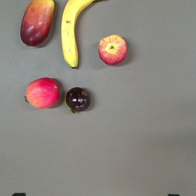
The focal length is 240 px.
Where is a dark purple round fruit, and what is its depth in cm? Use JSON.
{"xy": [78, 98], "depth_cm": 56.8}
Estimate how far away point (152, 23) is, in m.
0.58
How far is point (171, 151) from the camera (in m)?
0.62
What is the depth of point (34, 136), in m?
0.64
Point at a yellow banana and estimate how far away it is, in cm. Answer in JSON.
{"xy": [72, 23], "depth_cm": 56.2}
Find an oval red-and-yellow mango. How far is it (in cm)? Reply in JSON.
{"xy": [37, 21], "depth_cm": 54.9}
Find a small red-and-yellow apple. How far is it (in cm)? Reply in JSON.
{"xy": [113, 50], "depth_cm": 53.6}
